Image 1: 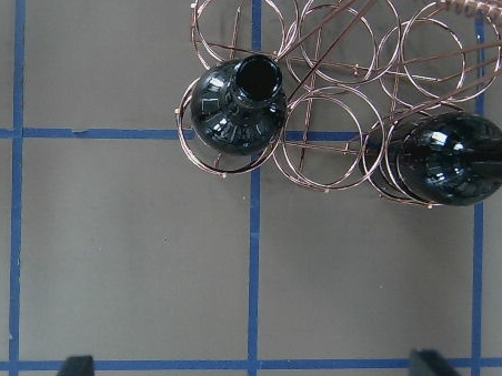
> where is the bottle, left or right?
Right
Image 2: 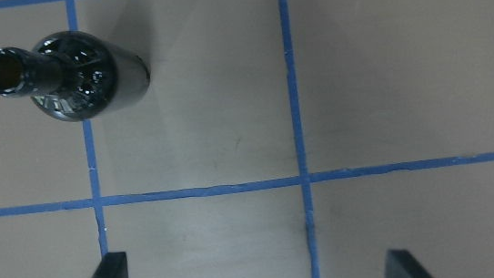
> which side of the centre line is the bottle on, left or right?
Left
